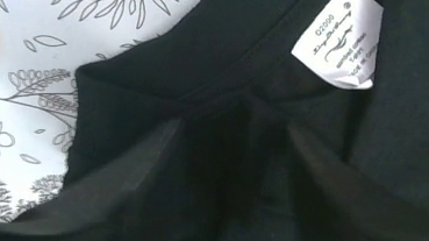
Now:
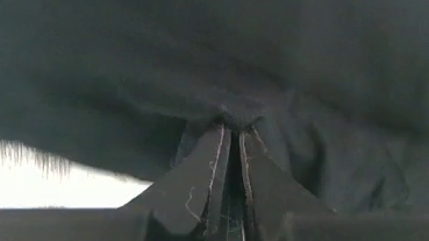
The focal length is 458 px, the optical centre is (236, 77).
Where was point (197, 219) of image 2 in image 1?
on the gripper
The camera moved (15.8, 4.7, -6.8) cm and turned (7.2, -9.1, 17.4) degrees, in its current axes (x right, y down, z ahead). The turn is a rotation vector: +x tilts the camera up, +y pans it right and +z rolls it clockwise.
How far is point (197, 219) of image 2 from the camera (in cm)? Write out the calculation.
In image 1: it moves with the camera, so can't triangulate
Depth ≈ 7.6 cm
